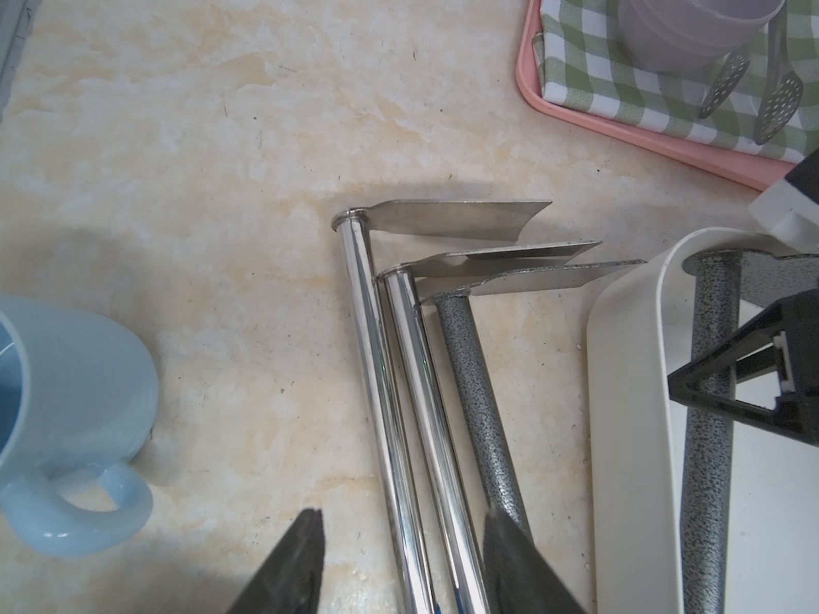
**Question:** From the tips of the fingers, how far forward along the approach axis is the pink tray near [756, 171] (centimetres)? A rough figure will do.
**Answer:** Approximately 26 centimetres.

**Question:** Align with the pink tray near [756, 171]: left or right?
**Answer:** Right.

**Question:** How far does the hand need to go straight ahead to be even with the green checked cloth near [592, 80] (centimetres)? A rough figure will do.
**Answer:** Approximately 28 centimetres.

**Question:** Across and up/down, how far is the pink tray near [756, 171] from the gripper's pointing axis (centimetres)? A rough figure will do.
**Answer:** Right 32 centimetres, then up 6 centimetres.

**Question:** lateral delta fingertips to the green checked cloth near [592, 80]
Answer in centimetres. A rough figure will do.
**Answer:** Right 17 centimetres.

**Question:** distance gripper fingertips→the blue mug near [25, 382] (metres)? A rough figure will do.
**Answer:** Approximately 0.15 metres.

